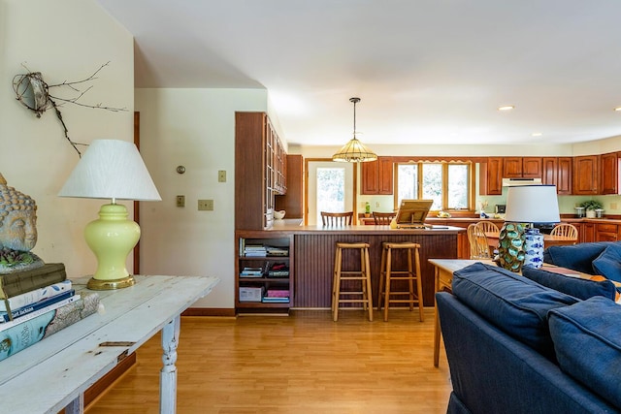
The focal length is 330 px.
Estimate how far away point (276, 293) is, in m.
3.38
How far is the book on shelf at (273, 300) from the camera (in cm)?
334.2
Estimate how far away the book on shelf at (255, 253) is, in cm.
333.8
